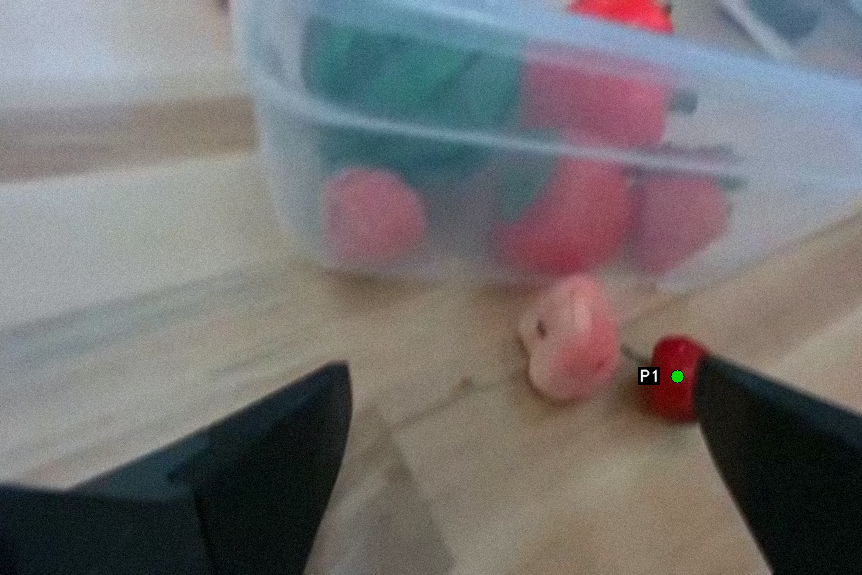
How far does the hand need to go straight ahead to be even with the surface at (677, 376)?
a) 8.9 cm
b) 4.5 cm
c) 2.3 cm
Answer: c
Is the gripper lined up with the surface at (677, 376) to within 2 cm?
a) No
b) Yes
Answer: a
